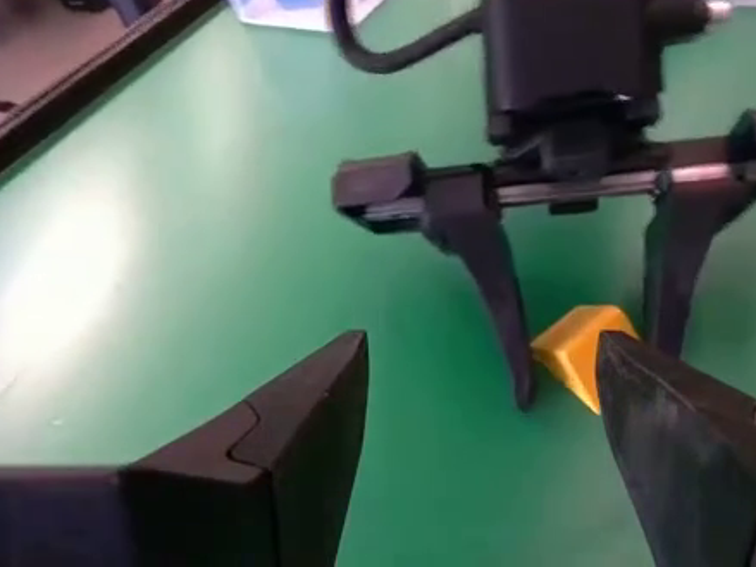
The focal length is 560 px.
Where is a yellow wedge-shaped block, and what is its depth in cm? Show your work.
Location: (565, 345)
Opposite edges: (562, 381), (622, 314)
Apparent span = √((622 - 562)² + (381 - 314)²) = 90 px
Actual span ≈ 3.4 cm
Depth = focal length × actual span / apparent span = 560 × 3.4 / 90 = 21.2 cm
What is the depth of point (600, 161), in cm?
19.2
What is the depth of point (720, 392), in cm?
7.9
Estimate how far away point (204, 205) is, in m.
0.32
